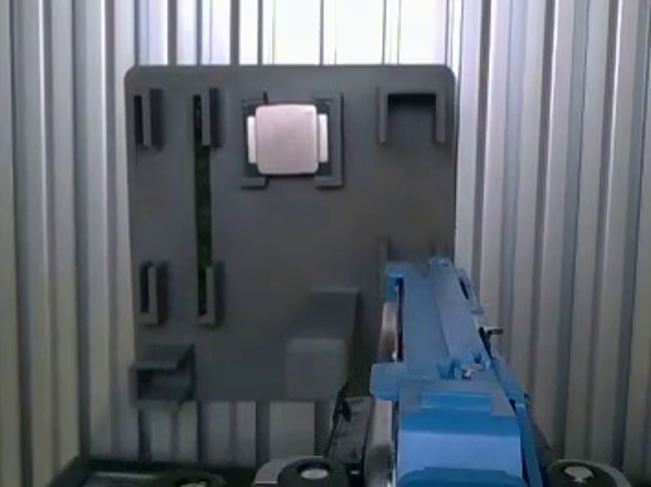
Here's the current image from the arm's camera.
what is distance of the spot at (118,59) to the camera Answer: 0.458 m
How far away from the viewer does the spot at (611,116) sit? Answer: 0.445 m
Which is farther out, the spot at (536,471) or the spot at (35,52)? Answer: the spot at (35,52)
